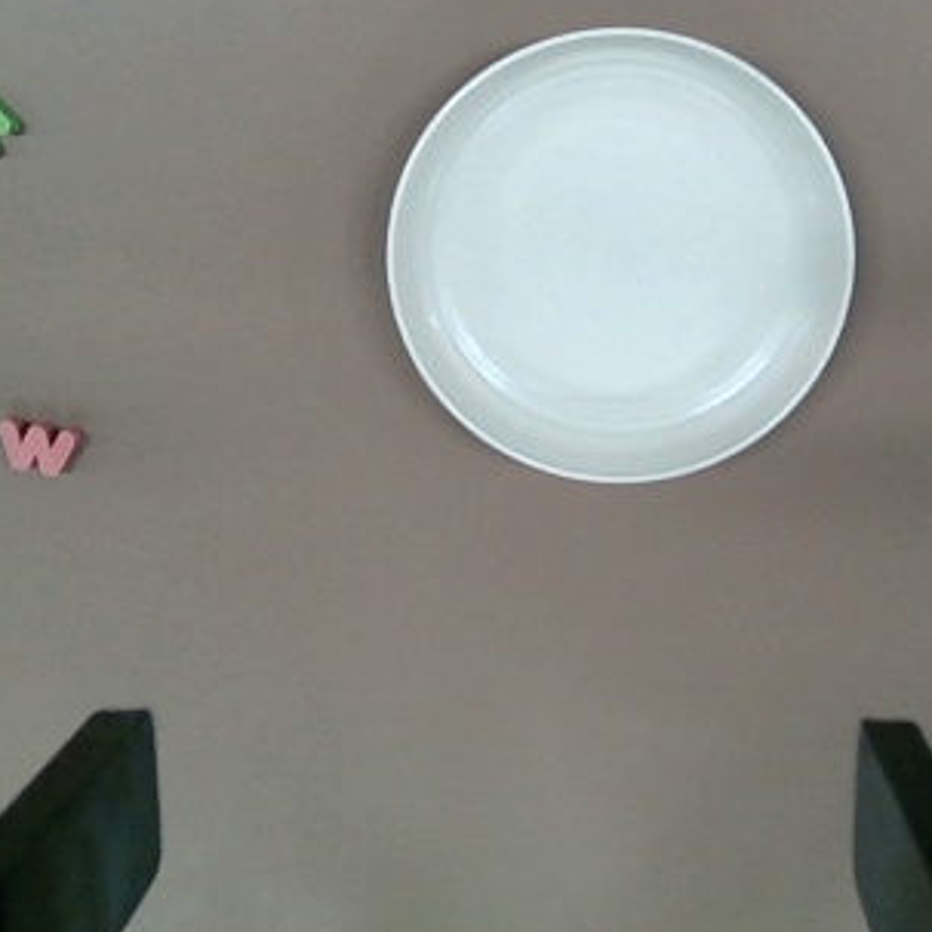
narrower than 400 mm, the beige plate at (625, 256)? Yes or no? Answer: yes
